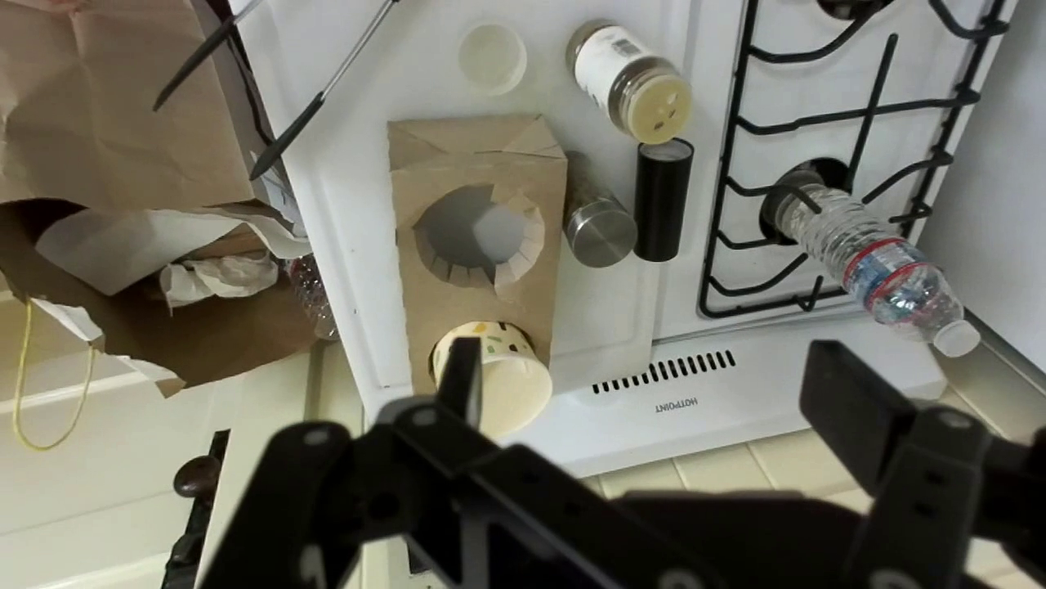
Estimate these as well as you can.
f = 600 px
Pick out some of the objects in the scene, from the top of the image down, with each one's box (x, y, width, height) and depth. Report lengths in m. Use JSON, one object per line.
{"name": "white gas stove", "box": [239, 0, 777, 475], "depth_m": 0.661}
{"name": "metal tongs", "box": [154, 0, 246, 181], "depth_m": 0.381}
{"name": "brown paper bag", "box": [0, 0, 315, 394], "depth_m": 0.523}
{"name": "glass spice jar", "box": [565, 19, 127, 125], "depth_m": 0.322}
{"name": "round translucent plastic lid", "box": [458, 23, 70, 74], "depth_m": 0.391}
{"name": "cardboard box with holes", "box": [388, 115, 179, 321], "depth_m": 0.459}
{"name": "black cylindrical container", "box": [634, 138, 60, 125], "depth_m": 0.437}
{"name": "glass spice jar", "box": [563, 151, 74, 117], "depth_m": 0.384}
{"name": "clear plastic water bottle", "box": [775, 184, 205, 173], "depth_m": 0.491}
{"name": "crumpled white paper", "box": [36, 206, 275, 89], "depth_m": 0.628}
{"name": "clear plastic water bottle", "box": [284, 254, 55, 87], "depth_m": 0.718}
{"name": "crumpled white paper", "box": [160, 255, 119, 53], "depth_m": 0.645}
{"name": "patterned paper cup", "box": [431, 321, 121, 117], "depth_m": 0.432}

